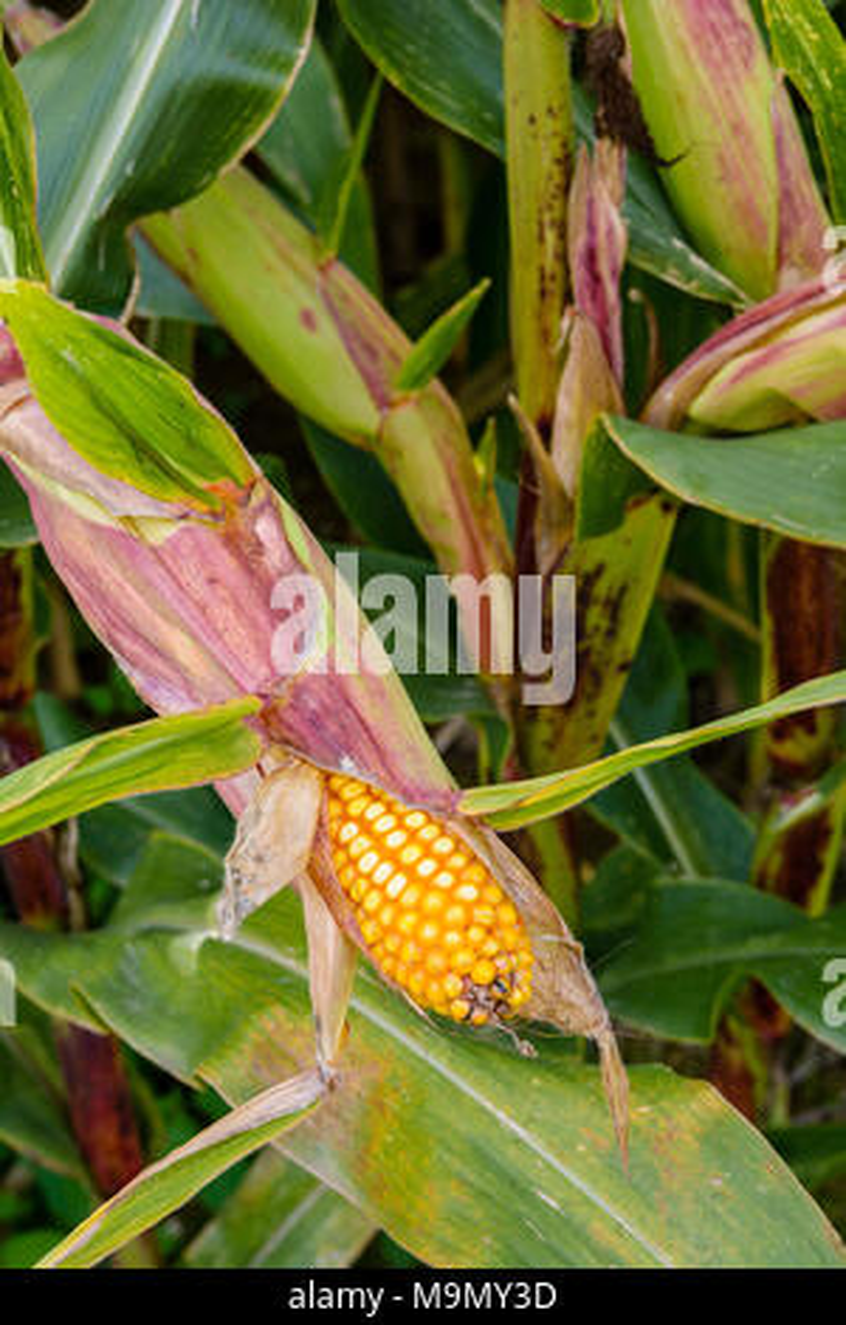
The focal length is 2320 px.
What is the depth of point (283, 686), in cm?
68.1
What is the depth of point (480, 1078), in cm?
83.1
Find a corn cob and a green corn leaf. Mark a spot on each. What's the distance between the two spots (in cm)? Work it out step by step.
Corn cob: at (427, 906), depth ≈ 64.5 cm
Green corn leaf: at (187, 1171), depth ≈ 69.8 cm
Gap across the image ≈ 11.2 cm
Depth gap = 69.8 − 64.5 = 5.3 cm
Total distance = √(gap across the image² + depth gap²) = √(11.2² + 5.3²) = 12.4 cm
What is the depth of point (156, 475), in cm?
67.3
